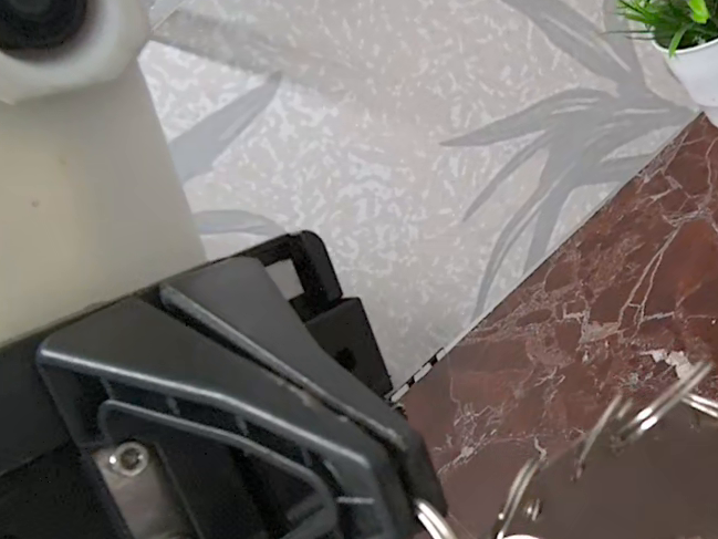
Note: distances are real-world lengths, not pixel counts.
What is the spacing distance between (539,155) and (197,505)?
0.624 m

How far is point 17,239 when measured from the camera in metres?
0.170

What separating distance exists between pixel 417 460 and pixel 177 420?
4.9 centimetres

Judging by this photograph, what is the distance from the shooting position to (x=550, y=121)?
716 millimetres

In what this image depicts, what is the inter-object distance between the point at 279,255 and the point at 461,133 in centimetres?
52.6

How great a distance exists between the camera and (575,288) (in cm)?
60.2

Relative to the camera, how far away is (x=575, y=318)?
575 millimetres

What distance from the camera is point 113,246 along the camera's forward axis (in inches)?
7.03

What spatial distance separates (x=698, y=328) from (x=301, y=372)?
41.0 centimetres

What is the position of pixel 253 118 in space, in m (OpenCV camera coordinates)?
(-0.080, -0.116, 0.696)

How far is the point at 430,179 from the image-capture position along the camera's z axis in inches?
28.62

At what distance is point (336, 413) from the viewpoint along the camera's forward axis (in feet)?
0.393

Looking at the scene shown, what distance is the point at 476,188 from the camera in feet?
2.407

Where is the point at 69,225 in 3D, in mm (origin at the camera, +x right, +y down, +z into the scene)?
(-56, -7, 174)

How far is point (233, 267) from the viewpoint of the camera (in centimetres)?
17.4

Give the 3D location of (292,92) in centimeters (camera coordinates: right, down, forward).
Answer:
(-4.8, -13.7, 69.0)
